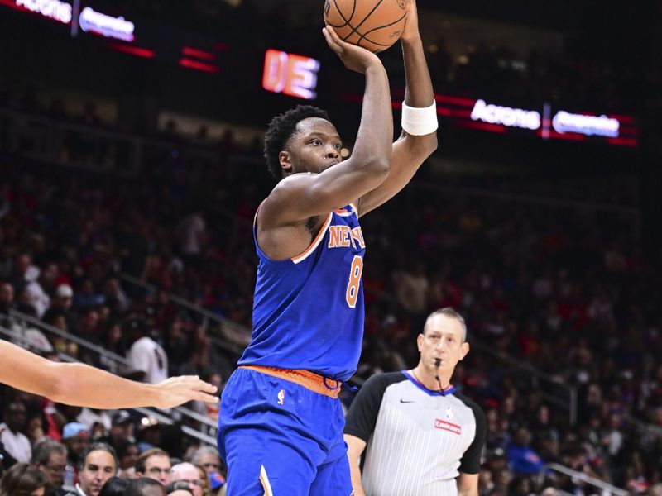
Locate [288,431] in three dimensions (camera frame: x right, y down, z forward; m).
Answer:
(-0.16, 0.68, 7.80)

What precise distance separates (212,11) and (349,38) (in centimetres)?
2858

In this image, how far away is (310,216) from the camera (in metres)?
7.93

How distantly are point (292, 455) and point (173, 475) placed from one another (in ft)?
19.4

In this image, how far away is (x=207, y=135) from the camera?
43.7 m

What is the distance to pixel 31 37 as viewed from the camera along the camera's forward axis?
38.9 meters

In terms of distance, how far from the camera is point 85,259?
26.2m

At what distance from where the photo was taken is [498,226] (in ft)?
138

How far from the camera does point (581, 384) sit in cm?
3262

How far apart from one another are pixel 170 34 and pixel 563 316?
8932mm

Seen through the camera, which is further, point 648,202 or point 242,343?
point 648,202

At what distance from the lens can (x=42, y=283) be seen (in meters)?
23.7

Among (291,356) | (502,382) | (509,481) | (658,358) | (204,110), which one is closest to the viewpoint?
(291,356)

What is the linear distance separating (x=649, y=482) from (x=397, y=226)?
12011 mm

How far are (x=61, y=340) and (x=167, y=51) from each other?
507 inches

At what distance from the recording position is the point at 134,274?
90.0ft

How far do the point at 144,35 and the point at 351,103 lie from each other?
7205 mm

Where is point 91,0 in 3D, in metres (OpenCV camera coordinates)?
(-3.53, -3.65, 31.19)

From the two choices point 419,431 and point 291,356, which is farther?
point 419,431

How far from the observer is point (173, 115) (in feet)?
142

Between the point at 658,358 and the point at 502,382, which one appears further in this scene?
the point at 658,358

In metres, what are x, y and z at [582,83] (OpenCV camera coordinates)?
(5.11, -3.33, 42.91)

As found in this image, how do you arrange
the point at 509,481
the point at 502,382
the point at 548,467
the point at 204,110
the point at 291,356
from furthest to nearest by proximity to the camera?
the point at 204,110 > the point at 502,382 > the point at 548,467 > the point at 509,481 > the point at 291,356
